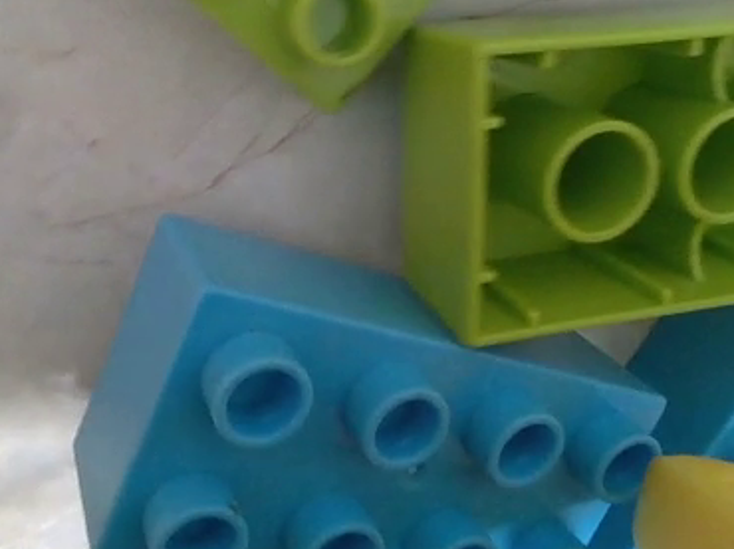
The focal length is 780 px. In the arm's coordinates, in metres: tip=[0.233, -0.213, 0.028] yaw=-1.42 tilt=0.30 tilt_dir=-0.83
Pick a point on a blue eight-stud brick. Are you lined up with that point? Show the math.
Blue eight-stud brick: pixel (362, 450)
Where the gripper would land: (277, 499)
Offset right in the image ≈ 0.006 m
Offset up in the image ≈ 0.013 m
Image right, in the arm's axes = (cos(yaw), sin(yaw)) = (cos(-1.42), sin(-1.42)) = (0.150, -0.989)
Image up, in the arm's axes = (-sin(yaw), cos(yaw)) = (0.989, 0.150)
Move = offset right × image right + offset up × image up = 0.006 × (0.150, -0.989) + 0.013 × (0.989, 0.150) = (0.014, -0.004) m
Target = tip + move = (0.233, -0.213) + (0.014, -0.004) = (0.247, -0.217) m
Distance to move = √(0.014² + (-0.004)²) = 0.015 m
Lined up (within 0.02 m)? 0.015 < 0.02, so yes
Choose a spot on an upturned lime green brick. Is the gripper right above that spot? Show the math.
Upturned lime green brick: pixel (679, 173)
Where the gripper would land: (277, 499)
Offset right in the image ≈ 0.042 m
Offset up in the image ≈ 0.039 m
Image right, in the arm's axes = (cos(yaw), sin(yaw)) = (cos(-1.42), sin(-1.42)) = (0.150, -0.989)
Image up, in the arm's axes = (-sin(yaw), cos(yaw)) = (0.989, 0.150)
Move = offset right × image right + offset up × image up = 0.042 × (0.150, -0.989) + 0.039 × (0.989, 0.150) = (0.045, -0.036) m
Target = tip + move = (0.233, -0.213) + (0.045, -0.036) = (0.278, -0.249) m
Distance to move = √(0.045² + (-0.036)²) = 0.058 m
Lined up (within 0.02 m)? 0.058 ≥ 0.02, so no
